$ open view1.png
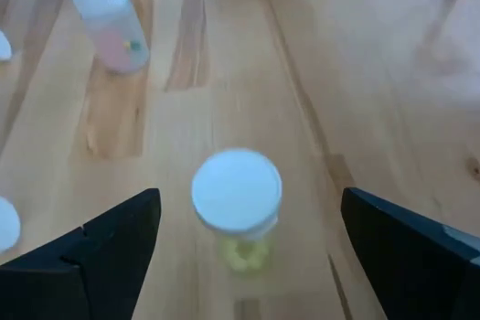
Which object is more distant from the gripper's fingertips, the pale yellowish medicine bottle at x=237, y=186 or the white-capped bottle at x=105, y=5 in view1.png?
The white-capped bottle
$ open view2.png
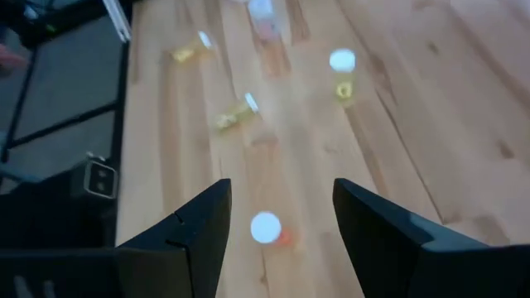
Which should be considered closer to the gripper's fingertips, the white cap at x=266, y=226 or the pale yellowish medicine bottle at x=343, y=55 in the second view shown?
The white cap
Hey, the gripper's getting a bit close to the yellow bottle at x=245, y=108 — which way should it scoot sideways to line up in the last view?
Left
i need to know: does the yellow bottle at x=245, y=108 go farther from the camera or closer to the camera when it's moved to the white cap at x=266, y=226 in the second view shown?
Closer
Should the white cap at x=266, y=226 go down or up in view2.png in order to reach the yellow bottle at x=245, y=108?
Up
